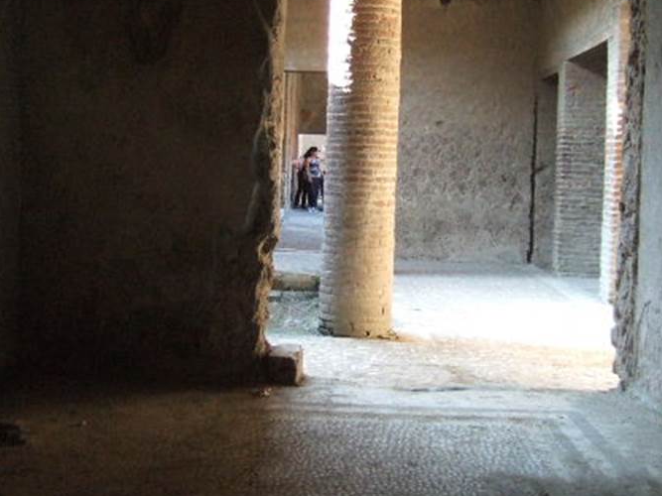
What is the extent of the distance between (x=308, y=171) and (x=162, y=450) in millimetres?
19218

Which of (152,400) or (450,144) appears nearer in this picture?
(152,400)

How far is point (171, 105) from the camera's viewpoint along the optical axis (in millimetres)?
4486

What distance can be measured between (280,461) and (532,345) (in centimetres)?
441

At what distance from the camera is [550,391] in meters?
4.74

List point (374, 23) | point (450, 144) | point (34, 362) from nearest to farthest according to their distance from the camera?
point (34, 362) → point (374, 23) → point (450, 144)

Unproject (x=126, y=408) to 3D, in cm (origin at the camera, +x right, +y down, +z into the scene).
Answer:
(-82, 64, 404)

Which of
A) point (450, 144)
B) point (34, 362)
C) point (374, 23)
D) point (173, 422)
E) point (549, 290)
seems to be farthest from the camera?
point (450, 144)

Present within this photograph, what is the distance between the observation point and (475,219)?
43.9 feet

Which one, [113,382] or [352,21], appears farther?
[352,21]

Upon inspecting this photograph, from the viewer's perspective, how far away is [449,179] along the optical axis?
13.4 meters

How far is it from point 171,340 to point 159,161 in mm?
811

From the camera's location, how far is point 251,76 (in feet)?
14.7

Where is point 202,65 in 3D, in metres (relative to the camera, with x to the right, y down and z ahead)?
(-0.57, -0.81, 4.47)

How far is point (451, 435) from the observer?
375 centimetres

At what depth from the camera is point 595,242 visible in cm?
1184

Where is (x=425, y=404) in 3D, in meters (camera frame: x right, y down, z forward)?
(0.40, 0.67, 4.28)

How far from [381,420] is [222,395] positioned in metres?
0.75

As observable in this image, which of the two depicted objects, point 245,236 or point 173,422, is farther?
point 245,236

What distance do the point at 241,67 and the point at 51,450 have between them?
1914 mm

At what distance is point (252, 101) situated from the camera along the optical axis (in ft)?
14.7

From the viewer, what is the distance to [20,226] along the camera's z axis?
14.8ft

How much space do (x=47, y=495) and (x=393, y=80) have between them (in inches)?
208
